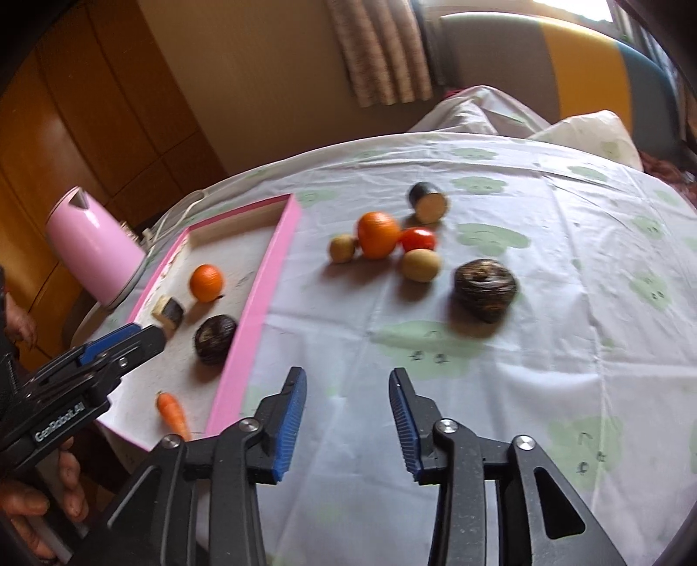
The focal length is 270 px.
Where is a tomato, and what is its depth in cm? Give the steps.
Position in the image: (417, 238)
Edges: (399, 241), (436, 238)
Apparent size = sqrt((436 - 399)^2 + (241 - 238)^2) = 37 px
True size: about 3.0 cm
Distance from the camera = focal length * true size / apparent size = 270 * 3.0 / 37 = 21.9 cm
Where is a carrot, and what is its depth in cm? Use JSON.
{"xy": [171, 409], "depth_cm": 16.4}
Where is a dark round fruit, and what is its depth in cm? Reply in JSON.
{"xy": [484, 289], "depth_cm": 15.3}
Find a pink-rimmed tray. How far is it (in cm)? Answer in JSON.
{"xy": [261, 304], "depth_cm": 21.4}
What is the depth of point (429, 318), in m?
0.179
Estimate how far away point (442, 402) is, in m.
0.140
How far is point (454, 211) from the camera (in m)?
0.245
